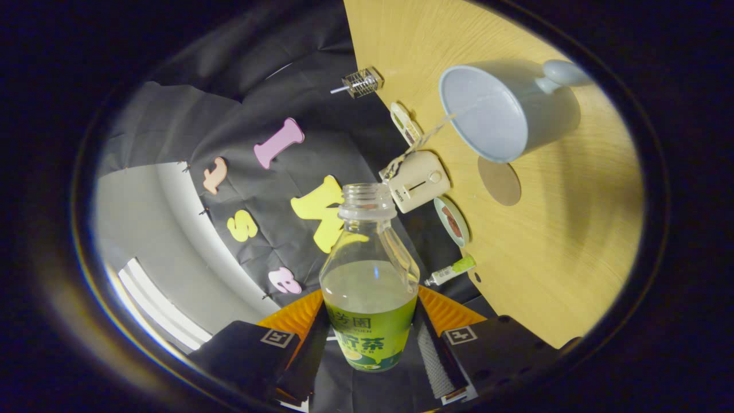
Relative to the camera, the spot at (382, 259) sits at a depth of 9.4 centimetres.
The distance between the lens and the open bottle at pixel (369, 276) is 9.0 centimetres.
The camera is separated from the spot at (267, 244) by 95.5 centimetres.
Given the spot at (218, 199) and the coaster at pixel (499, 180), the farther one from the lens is the spot at (218, 199).
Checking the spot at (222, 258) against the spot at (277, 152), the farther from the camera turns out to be the spot at (222, 258).
